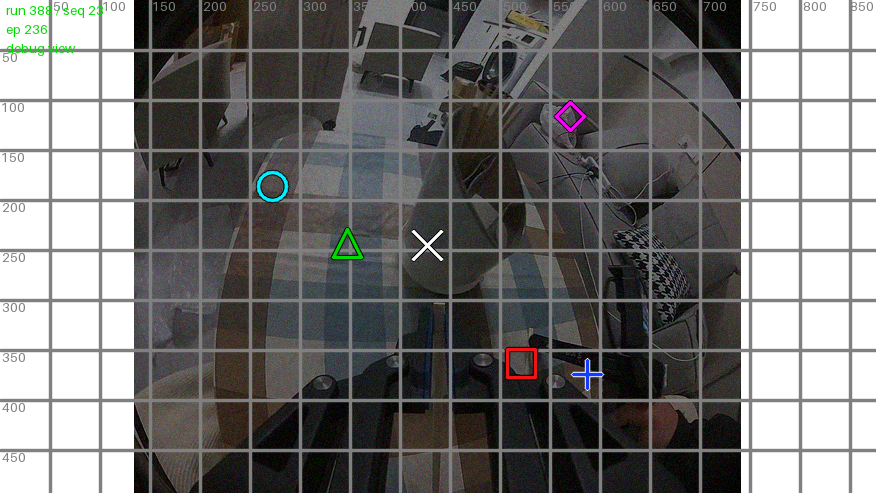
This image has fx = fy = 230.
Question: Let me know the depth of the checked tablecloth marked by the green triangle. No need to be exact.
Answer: 0.26 m

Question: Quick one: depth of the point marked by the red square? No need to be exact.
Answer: 0.27 m

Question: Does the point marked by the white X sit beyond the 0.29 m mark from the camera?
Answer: No

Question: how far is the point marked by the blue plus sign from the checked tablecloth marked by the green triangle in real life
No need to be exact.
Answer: 0.42 m

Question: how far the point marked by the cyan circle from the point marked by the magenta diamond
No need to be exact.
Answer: 1.10 m

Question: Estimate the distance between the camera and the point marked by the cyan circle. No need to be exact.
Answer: 0.25 m

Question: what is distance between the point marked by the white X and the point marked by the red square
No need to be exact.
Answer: 0.20 m

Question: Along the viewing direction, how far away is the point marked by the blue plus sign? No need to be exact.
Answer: 0.30 m

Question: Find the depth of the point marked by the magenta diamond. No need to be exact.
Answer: 0.77 m

